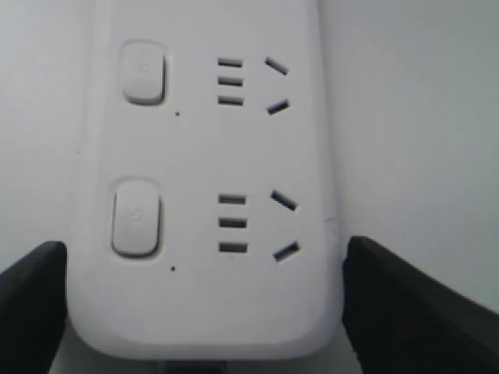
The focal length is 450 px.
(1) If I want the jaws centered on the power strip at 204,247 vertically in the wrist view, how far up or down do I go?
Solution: up 1.2 centimetres
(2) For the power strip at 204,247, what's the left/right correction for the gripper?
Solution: left 0.1 centimetres
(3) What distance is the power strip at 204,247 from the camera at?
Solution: 11.6 centimetres
